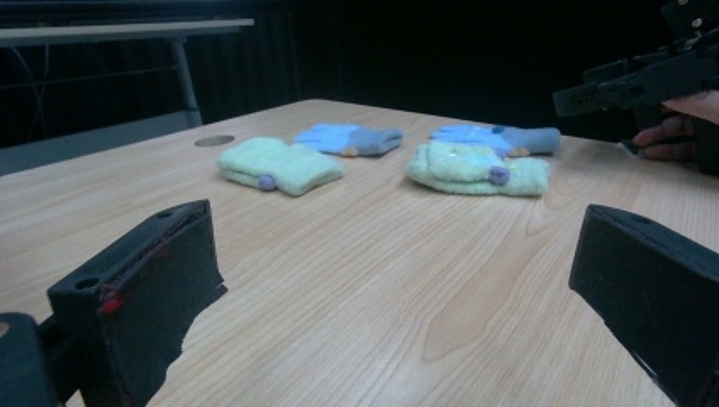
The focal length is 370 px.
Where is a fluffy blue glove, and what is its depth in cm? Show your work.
Location: (348, 139)
Edge pixels: (295, 140), (401, 140)
Span in pixels = 401 - 295 = 106 px
Physical span ~ 12.5 cm
Depth = focal length * physical span / span in pixels = 370 * 12.5 / 106 = 43.6 cm
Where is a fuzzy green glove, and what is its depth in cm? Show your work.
Location: (265, 165)
Edge pixels: (225, 153), (333, 180)
Span in pixels = sqrt((333 - 225)**2 + (180 - 153)**2) = 111 px
Physical span ~ 10.9 cm
Depth = focal length * physical span / span in pixels = 370 * 10.9 / 111 = 36.3 cm
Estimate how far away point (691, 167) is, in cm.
33.4
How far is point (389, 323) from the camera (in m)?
0.179
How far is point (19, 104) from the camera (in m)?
1.370
